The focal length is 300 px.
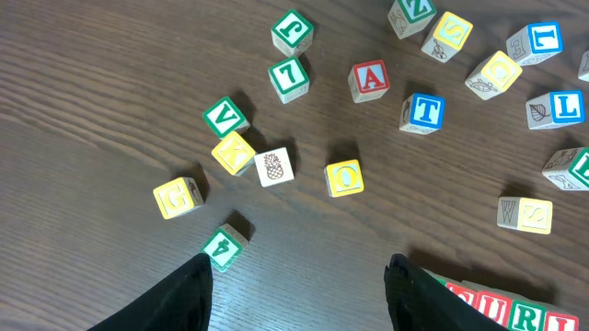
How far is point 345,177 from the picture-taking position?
272mm

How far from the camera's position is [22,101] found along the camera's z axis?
0.310m

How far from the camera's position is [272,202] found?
11.81 inches

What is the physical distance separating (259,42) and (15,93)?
261mm

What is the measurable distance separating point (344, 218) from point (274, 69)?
15.9 centimetres

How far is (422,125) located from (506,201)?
0.374 ft

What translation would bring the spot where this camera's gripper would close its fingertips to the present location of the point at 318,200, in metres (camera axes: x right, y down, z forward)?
(0.023, 0.001, 0.205)

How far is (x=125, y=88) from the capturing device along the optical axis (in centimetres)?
31.0

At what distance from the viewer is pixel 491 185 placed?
301 millimetres

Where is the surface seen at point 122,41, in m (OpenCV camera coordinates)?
(-0.185, -0.132, 0.315)

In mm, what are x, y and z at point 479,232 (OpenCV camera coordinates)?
(184, 66, 297)

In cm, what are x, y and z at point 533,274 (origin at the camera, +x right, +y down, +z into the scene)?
(23.5, 10.8, 29.4)

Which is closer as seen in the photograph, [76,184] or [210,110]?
[210,110]

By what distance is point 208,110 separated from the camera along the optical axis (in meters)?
0.277

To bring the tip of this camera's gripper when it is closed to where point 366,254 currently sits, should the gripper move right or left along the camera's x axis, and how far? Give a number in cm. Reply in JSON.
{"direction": "right", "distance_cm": 7.0}

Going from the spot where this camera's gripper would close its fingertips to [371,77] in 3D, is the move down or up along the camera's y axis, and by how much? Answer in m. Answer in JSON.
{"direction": "up", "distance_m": 0.116}

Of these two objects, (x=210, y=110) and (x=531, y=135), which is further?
(x=531, y=135)

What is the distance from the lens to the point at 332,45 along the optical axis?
0.313 m

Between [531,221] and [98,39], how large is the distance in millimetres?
464

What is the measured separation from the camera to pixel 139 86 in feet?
1.018

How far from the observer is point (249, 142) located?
1.000ft

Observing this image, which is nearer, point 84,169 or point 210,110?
point 210,110

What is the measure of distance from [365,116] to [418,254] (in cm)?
14.8

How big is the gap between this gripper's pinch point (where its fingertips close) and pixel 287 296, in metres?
0.219

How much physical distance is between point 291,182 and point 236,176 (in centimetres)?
5.6
